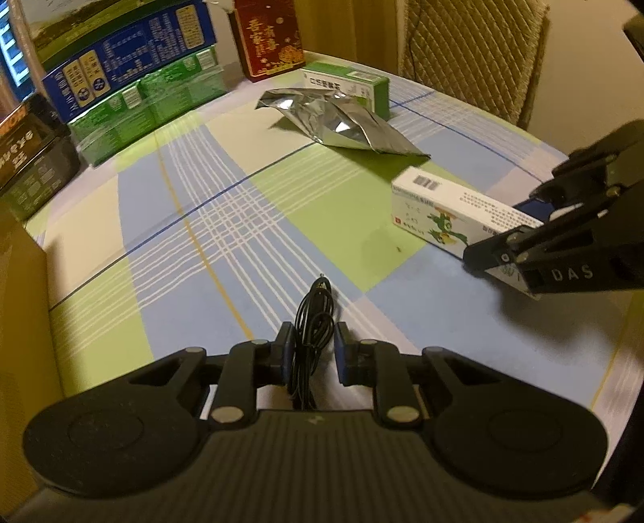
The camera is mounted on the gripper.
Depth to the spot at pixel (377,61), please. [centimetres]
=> The depth is 82.1 centimetres.
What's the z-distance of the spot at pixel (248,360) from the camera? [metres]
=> It's roughly 0.090 metres from the lens.
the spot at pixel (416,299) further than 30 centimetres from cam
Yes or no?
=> no
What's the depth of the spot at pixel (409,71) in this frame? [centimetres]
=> I'd estimate 77.5 centimetres.
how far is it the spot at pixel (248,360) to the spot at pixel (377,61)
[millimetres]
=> approx 1017 millimetres
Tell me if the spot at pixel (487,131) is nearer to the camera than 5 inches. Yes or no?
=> no
